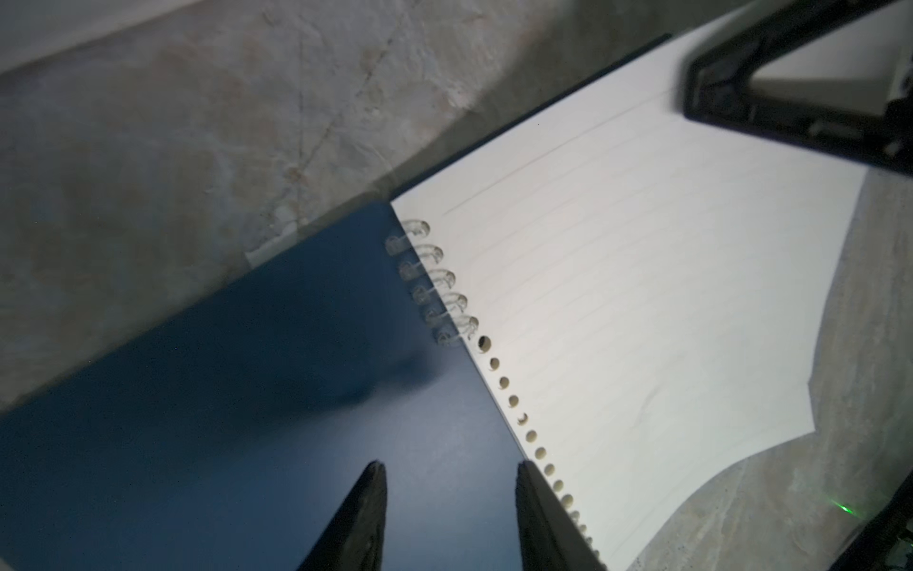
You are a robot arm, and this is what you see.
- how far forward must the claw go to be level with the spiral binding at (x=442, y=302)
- 0.047 m.
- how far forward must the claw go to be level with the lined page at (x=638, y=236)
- 0.070 m.
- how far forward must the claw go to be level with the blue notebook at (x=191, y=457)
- 0.010 m.
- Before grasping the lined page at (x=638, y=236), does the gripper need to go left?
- Nope.
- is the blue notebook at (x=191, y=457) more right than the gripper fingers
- Nope.
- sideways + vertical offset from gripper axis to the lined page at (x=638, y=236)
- 0.081 m to the right / 0.045 m up.
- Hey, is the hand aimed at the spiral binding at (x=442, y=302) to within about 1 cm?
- Nope.
